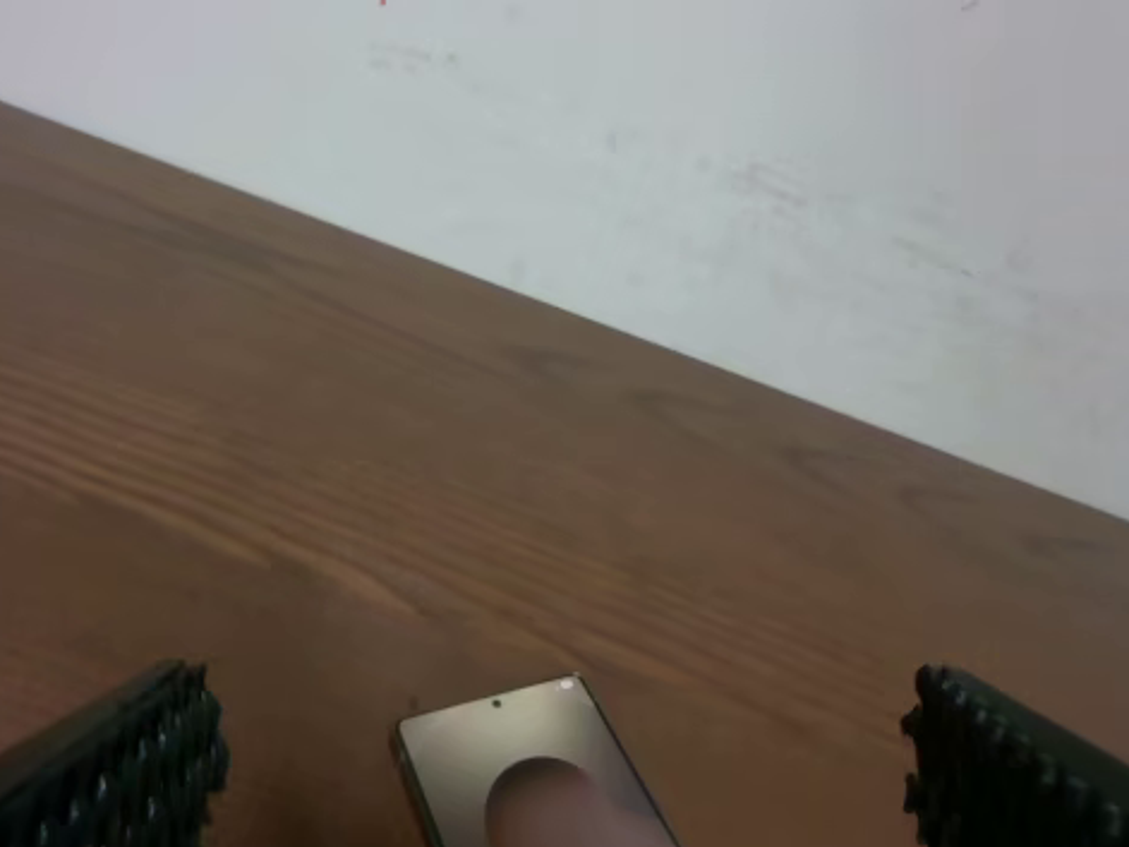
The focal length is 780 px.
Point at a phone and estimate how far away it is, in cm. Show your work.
Pixel: (526, 788)
Edge pixels: (423, 823), (632, 767)
Size in the image = √((632 − 423)² + (823 − 767)²) = 216 px
Actual size ≈ 7.5 cm
Distance from the camera = focal length × actual size / size in the image = 780 × 7.5 / 216 = 27.1 cm
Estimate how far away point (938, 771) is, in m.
0.091
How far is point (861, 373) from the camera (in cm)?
63.0
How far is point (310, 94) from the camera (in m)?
0.546
